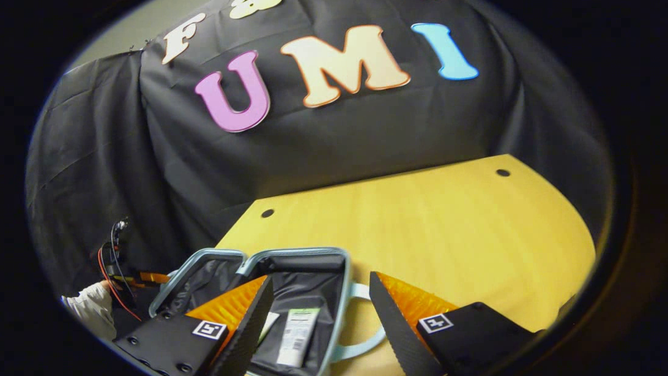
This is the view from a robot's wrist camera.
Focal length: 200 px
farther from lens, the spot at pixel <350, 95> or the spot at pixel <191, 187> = The spot at pixel <191, 187>.
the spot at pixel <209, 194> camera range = 0.767 meters.
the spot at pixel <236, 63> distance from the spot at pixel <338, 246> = 0.761 meters.
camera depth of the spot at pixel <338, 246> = 0.473 meters.
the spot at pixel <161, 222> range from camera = 0.609 meters.
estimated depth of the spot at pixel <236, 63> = 0.495 meters.
